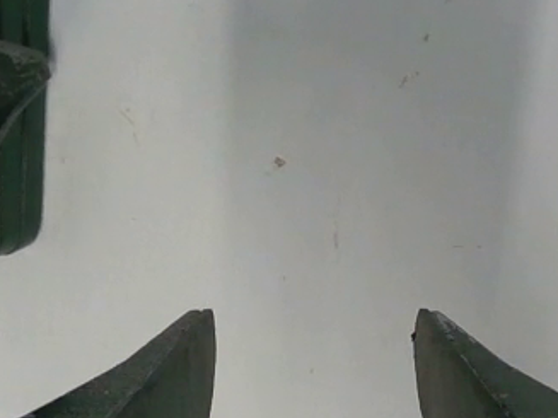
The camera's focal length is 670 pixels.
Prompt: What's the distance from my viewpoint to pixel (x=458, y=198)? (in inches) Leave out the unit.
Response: 9.1

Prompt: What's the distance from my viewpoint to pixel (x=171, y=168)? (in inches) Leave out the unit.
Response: 11.0

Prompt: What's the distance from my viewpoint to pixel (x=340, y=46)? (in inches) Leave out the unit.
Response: 9.4

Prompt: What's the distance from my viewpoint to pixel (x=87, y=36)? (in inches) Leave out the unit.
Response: 11.1

